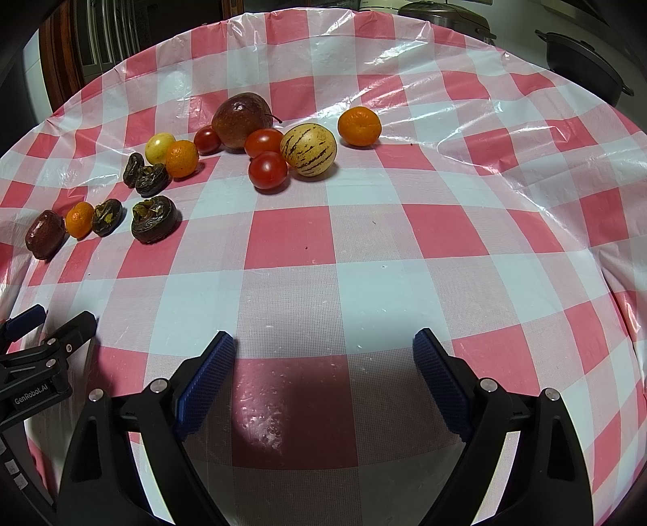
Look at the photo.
Judging by eye, point [346, 328] is thirteen centimetres from the camera.
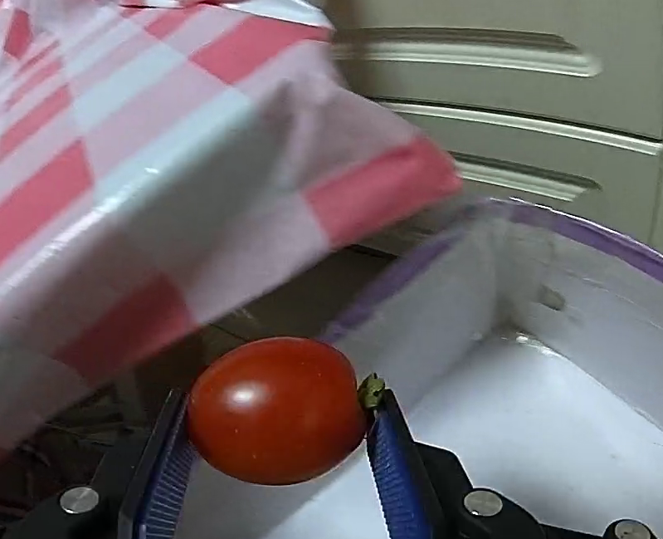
Judging by eye, point [134, 237] is sixteen centimetres from the camera.
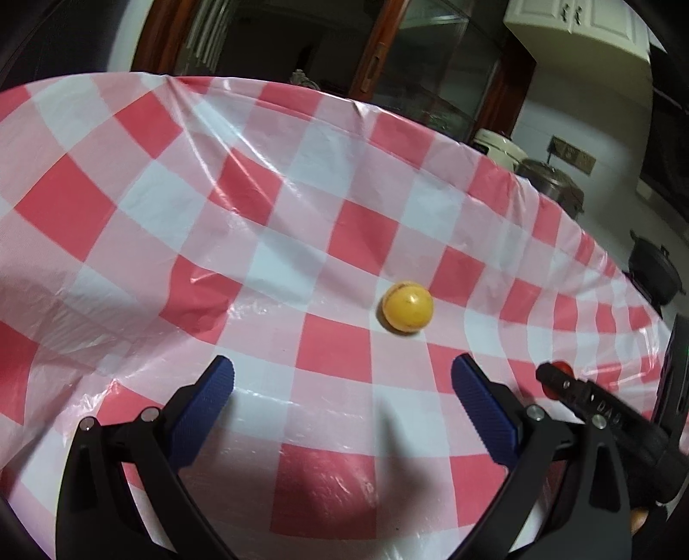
Judging by eye, point [252, 120] is twenty centimetres from the camera.
